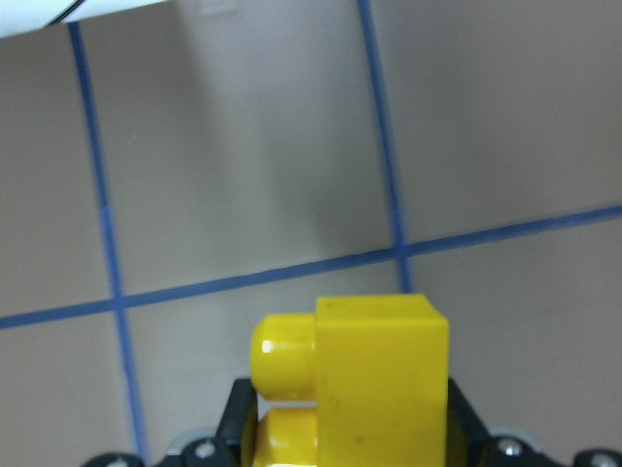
### What's the camera's distance to the point at (411, 338), in mm?
127

### depth of the point at (292, 48)
(Unit: mm)
372

### what is distance of the point at (84, 372) to the camera
(Unit: mm)
377

### What's the distance to the point at (190, 297) from the camera position, in mm?
375

### Say the depth of the point at (51, 117). (Unit: mm)
378

### If I'm looking through this camera, how far away is the point at (108, 21), in mm?
376

### Checking: how far is the point at (179, 110) from my camera right now, in mm?
375

### If I drew a straight line from the point at (84, 372) to the point at (190, 297), how long would it be, in mm?
110

